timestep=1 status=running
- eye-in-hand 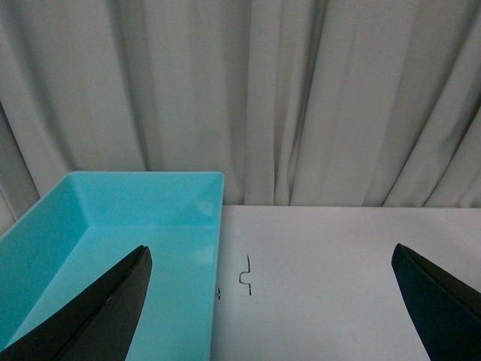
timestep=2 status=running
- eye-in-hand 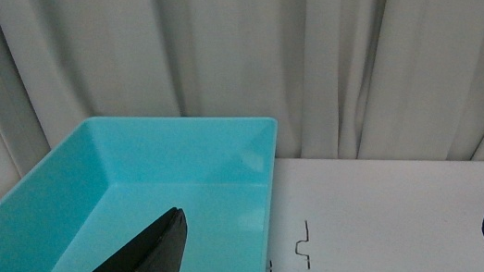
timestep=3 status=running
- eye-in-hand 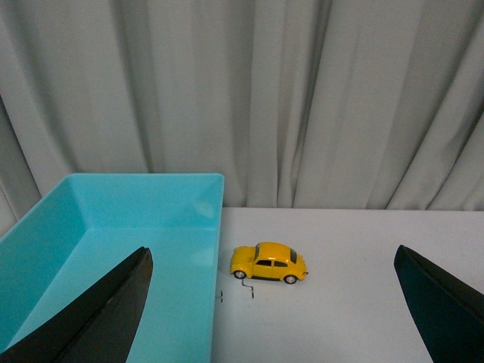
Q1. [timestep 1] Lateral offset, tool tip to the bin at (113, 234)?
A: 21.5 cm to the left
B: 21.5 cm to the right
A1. A

